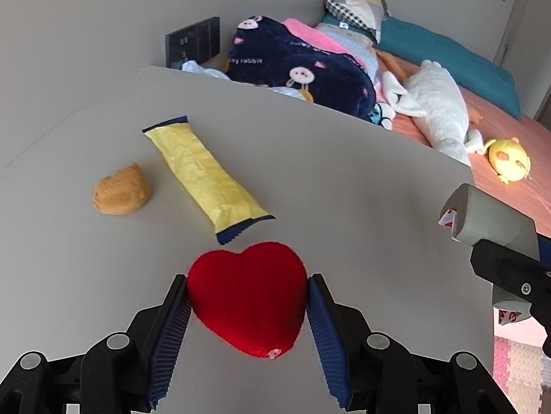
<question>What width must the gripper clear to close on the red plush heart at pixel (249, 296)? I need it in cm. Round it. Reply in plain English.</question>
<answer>The estimated width of the red plush heart at pixel (249, 296) is 4 cm.</answer>
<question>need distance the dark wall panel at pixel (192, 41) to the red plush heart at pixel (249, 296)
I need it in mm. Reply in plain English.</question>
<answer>Taking depth into account, the dark wall panel at pixel (192, 41) and the red plush heart at pixel (249, 296) are 523 mm apart.</answer>
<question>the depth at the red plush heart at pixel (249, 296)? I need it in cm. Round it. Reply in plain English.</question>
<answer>In this image, the depth of the red plush heart at pixel (249, 296) is roughly 10 cm.</answer>
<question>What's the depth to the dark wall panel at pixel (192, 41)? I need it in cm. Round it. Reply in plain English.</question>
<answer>The camera is separated from the dark wall panel at pixel (192, 41) by 48 cm.</answer>
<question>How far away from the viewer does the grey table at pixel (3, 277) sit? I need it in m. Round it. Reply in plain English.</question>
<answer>The distance from the camera to the grey table at pixel (3, 277) is 0.17 m.</answer>
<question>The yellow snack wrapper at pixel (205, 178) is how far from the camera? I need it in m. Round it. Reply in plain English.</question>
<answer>Looking through the camera, the yellow snack wrapper at pixel (205, 178) is about 0.23 m away.</answer>
